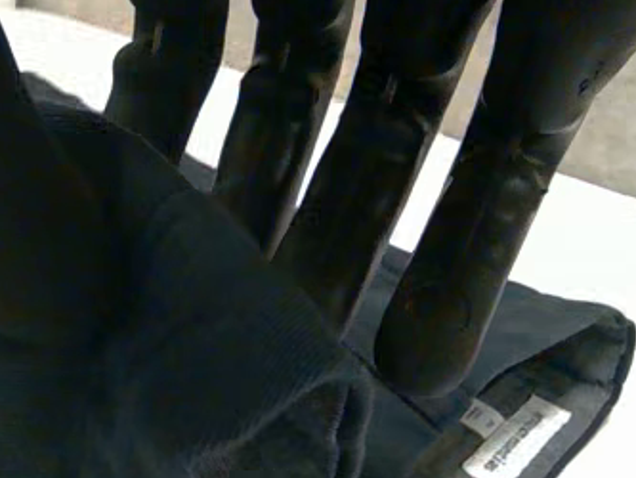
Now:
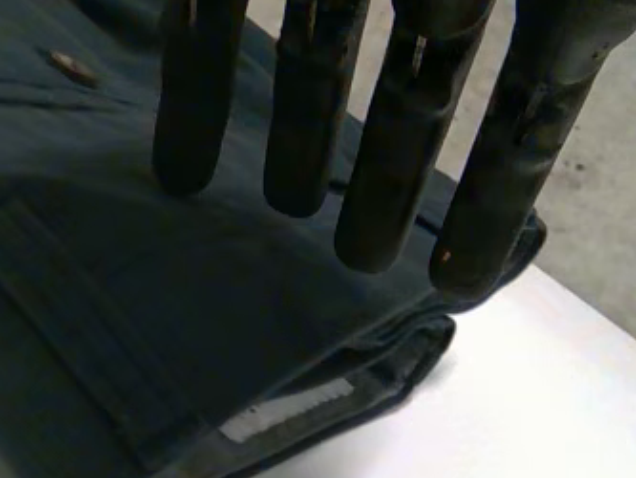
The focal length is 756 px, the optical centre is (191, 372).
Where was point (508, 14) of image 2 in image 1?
hidden
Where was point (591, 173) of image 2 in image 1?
out of view
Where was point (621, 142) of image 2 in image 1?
out of view
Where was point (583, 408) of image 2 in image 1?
out of view
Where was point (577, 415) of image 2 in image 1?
out of view
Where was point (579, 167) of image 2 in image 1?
out of view
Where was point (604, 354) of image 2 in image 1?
out of view
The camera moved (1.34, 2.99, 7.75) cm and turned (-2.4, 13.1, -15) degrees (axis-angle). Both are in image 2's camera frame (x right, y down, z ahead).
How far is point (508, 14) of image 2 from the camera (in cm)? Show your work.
Same point in image 1: hidden, so can't triangulate
Depth by eye: about 57.0 cm
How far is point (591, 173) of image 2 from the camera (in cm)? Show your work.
Same point in image 1: out of view, so can't triangulate
Depth by eye: about 57.2 cm
